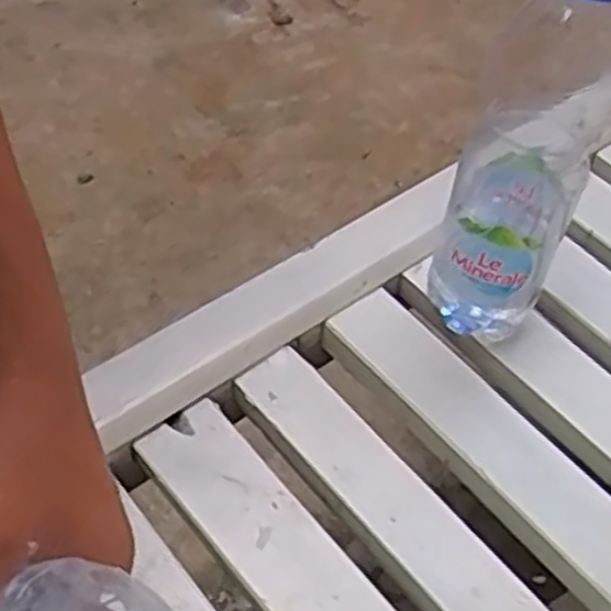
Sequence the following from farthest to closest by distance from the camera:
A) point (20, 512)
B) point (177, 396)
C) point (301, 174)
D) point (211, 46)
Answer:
point (211, 46) > point (301, 174) > point (177, 396) > point (20, 512)

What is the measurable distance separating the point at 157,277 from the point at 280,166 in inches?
9.80

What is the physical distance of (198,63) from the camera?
1322 millimetres

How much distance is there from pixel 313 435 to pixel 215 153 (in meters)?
0.808

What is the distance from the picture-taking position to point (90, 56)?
1.353 meters

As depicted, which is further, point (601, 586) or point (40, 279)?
point (601, 586)

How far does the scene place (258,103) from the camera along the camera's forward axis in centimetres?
127.2

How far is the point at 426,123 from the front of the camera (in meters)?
1.283

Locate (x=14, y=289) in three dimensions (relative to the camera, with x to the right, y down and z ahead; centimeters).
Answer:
(-10.0, -0.5, 30.3)

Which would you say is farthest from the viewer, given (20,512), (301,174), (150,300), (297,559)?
(301,174)

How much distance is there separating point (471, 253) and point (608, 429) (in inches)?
5.14

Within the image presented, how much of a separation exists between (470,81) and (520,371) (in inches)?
37.64

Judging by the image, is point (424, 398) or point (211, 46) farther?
point (211, 46)

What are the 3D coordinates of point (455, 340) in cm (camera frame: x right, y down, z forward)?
(9.3, 2.1, 53.1)

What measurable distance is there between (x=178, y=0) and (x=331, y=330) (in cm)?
107.2

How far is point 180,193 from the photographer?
45.30 inches

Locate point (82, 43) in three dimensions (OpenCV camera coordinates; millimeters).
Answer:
(-349, -412, 1381)

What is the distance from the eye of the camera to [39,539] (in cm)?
29.3

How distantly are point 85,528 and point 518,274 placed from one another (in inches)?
10.56

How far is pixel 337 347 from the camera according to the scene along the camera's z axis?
53.0 cm

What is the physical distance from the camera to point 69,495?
1.001ft

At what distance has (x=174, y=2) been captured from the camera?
144.1 cm

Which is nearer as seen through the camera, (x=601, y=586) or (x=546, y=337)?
(x=601, y=586)
